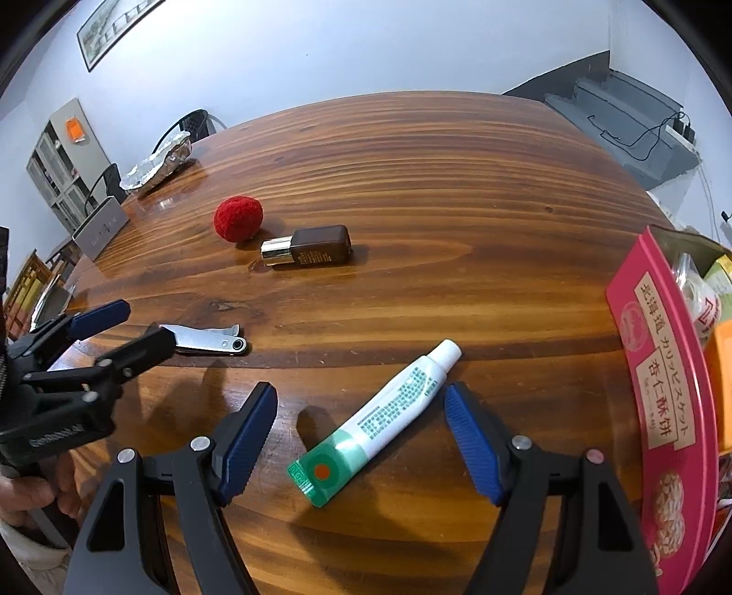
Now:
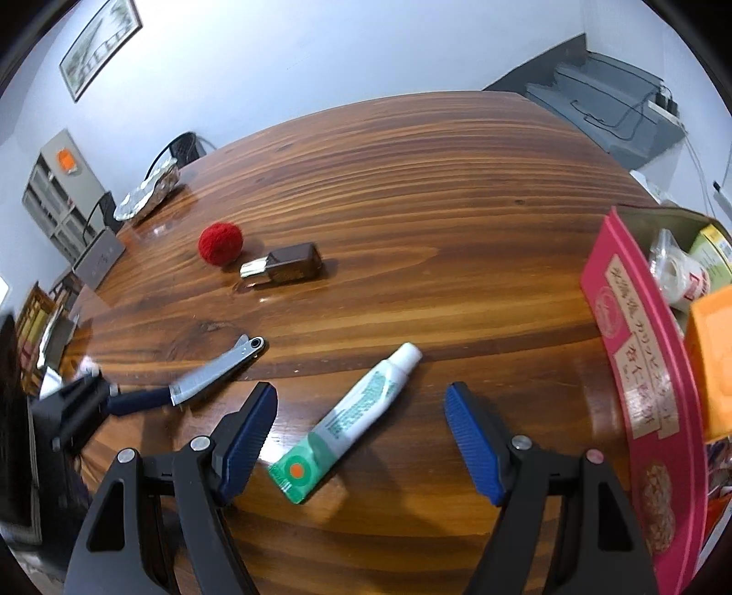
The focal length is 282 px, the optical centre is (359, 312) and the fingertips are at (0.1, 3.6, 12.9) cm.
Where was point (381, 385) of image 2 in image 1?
[420, 382]
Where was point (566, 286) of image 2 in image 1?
[593, 297]
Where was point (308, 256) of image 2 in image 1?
[339, 239]
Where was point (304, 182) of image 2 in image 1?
[328, 164]
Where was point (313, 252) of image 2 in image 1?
[345, 236]
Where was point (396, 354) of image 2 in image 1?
[437, 351]
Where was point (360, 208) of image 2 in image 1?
[389, 197]
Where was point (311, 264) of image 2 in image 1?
[341, 248]
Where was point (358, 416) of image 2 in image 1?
[396, 414]
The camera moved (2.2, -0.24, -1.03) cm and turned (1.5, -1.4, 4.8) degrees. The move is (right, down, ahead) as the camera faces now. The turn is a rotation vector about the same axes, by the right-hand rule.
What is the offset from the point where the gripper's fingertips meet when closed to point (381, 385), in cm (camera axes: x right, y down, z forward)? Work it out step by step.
Match in image 1: (420, 382)
Lens distortion: small
Corrected for the turn = (420, 382) rotated by (-1.5, 1.4, -4.8) degrees = (434, 385)
Parallax in x = 434 - 381 = 53 px
Pixels from centre = 434 - 359 = 75 px
Depth = (focal length * move right - pixels from centre * move ahead) / parallax = (282 * 2.2 - 75 * (-1.03)) / 53 = (620.4 - (-77.25)) / 53 = 697.65 / 53 = 13.2 cm
Right of the camera = (x - centre x) * depth / focal length = (381 - 359) * 13.2 / 282 = 1.0 cm
Down from the camera = (y - centre y) * depth / focal length = (385 - 312) * 13.2 / 282 = 3.4 cm
Offset = (right, down, depth) - fingertips = (1.0, 3.4, 13.2) - (0.1, 3.6, 12.9) = (0.9, -0.2, 0.3) cm
If I closed now, would that point be between the fingertips? yes
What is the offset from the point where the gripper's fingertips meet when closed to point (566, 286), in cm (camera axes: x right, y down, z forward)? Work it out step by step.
Match in image 1: (593, 297)
Lens distortion: too large to triangulate
Estimated depth: about 14.3 cm
Right of the camera: about 13.1 cm
Down from the camera: about -1.7 cm
Offset = (right, down, depth) - fingertips = (13.1, -1.7, 14.3) - (0.1, 3.6, 12.9) = (13.0, -5.3, 1.4) cm
If I closed now, would that point be between the fingertips? no
